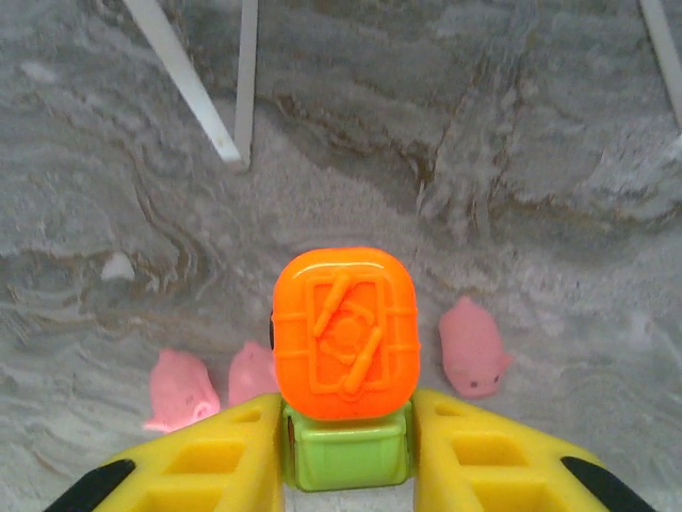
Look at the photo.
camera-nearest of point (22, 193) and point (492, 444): point (492, 444)
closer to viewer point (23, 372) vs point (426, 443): point (426, 443)
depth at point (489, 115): 0.270 m
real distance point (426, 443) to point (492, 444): 0.012 m
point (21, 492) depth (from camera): 0.220 m
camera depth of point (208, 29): 0.311 m
